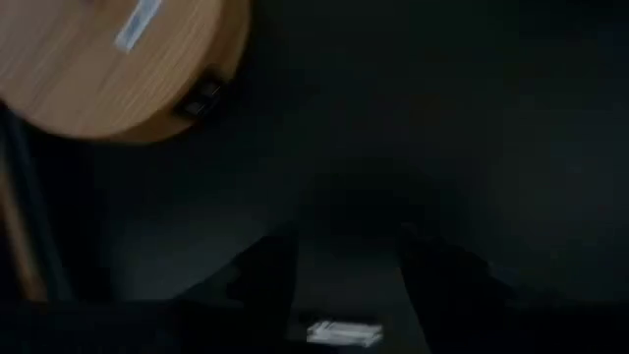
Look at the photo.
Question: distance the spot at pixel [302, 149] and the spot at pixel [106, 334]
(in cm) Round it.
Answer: 14 cm.

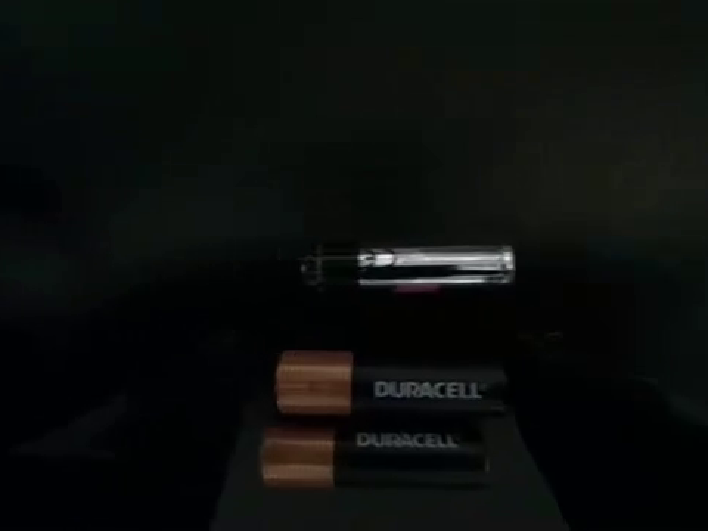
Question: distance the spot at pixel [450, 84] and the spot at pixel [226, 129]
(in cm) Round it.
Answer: 5 cm.

